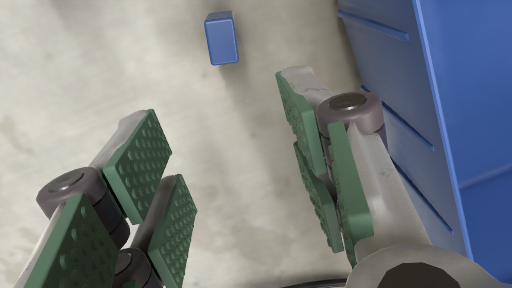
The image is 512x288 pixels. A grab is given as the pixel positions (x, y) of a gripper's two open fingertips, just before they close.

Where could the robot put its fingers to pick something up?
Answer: [[192, 37], [253, 31]]

